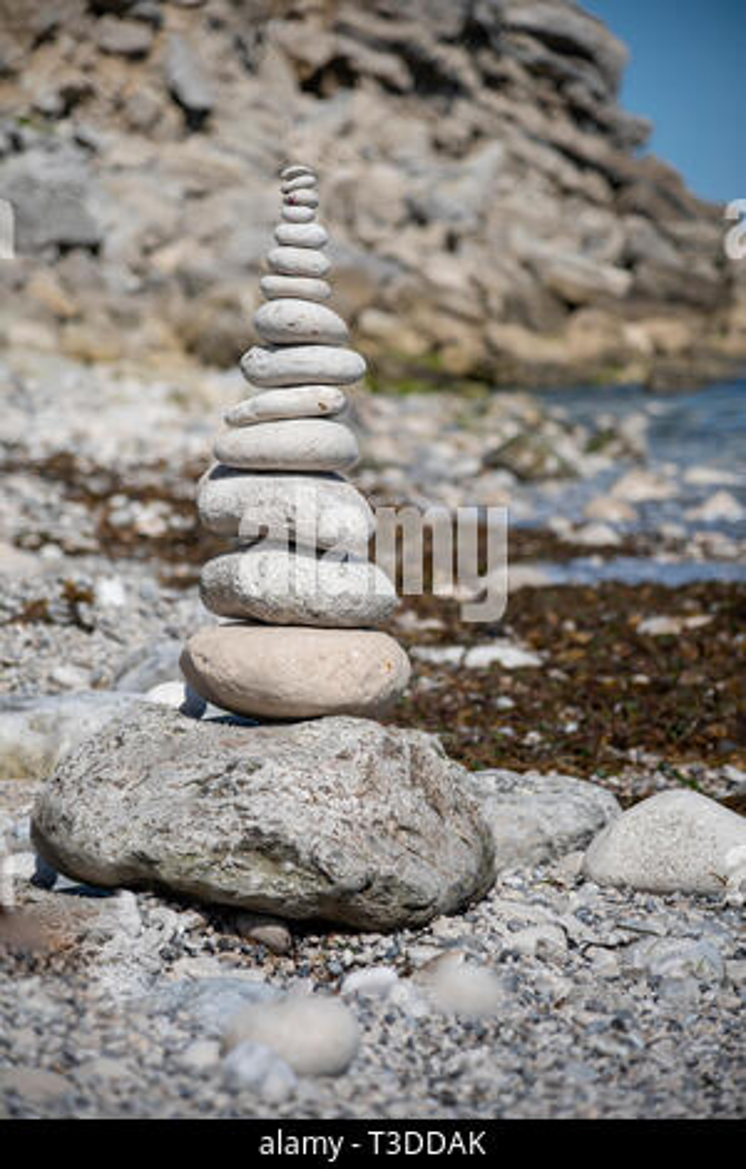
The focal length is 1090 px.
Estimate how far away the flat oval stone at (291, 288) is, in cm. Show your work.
Endpoints: (260, 286), (330, 289)
True size ≈ 35.2 cm
Apparent size = sqrt((330 - 260)^2 + (289 - 286)^2) = 70 px
Depth = focal length * true size / apparent size = 1090 * 35.2 / 70 = 548.1 cm
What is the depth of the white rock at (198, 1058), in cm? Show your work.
Endpoints: (182, 1057), (220, 1056)
True size ≈ 12.8 cm
Apparent size = sqrt((220 - 182)^2 + (1057 - 1056)^2) = 38 px
Depth = focal length * true size / apparent size = 1090 * 12.8 / 38 = 367.2 cm
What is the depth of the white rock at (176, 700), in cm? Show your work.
Endpoints: (148, 690), (206, 712)
True size ≈ 37.1 cm
Apparent size = sqrt((206 - 148)^2 + (712 - 690)^2) = 62 px
Depth = focal length * true size / apparent size = 1090 * 37.1 / 62 = 652.2 cm
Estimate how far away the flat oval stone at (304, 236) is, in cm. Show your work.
Endpoints: (274, 237), (327, 235)
True size ≈ 26.3 cm
Apparent size = sqrt((327 - 274)^2 + (237 - 235)^2) = 53 px
Depth = focal length * true size / apparent size = 1090 * 26.3 / 53 = 540.9 cm
